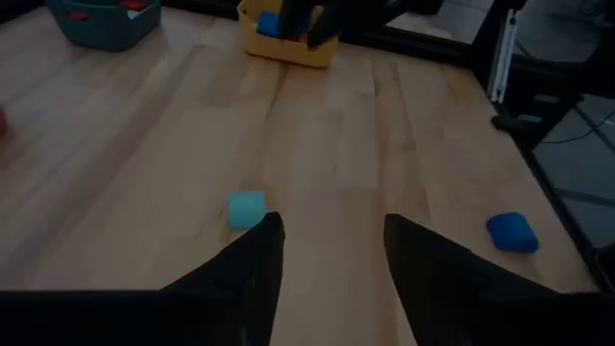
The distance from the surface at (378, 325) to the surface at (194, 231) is 157 mm.
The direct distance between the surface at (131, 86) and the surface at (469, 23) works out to 643 mm.
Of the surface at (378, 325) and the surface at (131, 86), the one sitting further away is the surface at (131, 86).
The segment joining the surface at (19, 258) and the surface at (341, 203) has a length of 247 mm.
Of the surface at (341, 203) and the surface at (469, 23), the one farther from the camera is the surface at (469, 23).
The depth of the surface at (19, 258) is 214 mm.
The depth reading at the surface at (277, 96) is 405 mm.
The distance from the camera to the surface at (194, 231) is 250 mm.
